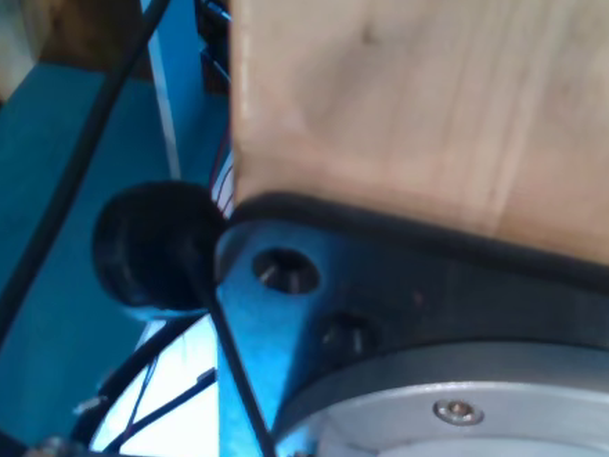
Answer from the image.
What's the distance from my viewpoint to the wooden panel at pixel x=505, y=63, in millimeters? 107 mm.
distance camera the surface at x=457, y=370
(Unit: millimeters) 135 mm.
How far is the wooden panel at pixel x=505, y=63 from the surface at x=457, y=370, in millimeters? 52 mm.
The surface at x=368, y=359 and the surface at x=292, y=135: which is further from the camera? The surface at x=368, y=359.
Does the surface at x=479, y=193 lie beyond 200 mm of the camera? No.
Depth reading at the surface at x=177, y=223, in millimeters? 145 mm.
Please tell me the depth of the surface at x=489, y=259 as seen from the camera. (Unit: millimeters) 127 mm.
How far is the surface at x=489, y=259 from the surface at x=368, y=359, in millimeters? 33 mm.
